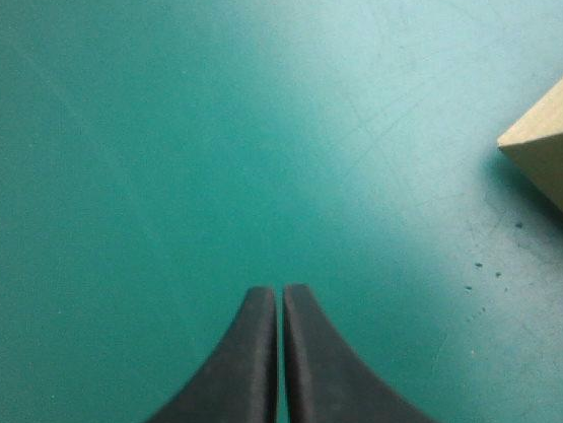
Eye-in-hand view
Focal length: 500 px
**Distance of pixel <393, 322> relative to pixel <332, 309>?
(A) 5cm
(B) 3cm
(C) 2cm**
(B) 3cm

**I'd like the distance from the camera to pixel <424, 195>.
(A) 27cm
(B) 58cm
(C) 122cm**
(A) 27cm

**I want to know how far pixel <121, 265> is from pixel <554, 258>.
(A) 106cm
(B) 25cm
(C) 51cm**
(B) 25cm

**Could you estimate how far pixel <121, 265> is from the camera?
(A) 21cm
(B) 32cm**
(B) 32cm

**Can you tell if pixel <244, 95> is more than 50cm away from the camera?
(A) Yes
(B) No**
(B) No

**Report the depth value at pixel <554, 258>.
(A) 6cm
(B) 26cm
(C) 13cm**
(B) 26cm

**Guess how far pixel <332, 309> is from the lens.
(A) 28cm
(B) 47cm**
(A) 28cm

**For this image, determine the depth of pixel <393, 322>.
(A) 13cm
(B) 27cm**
(B) 27cm

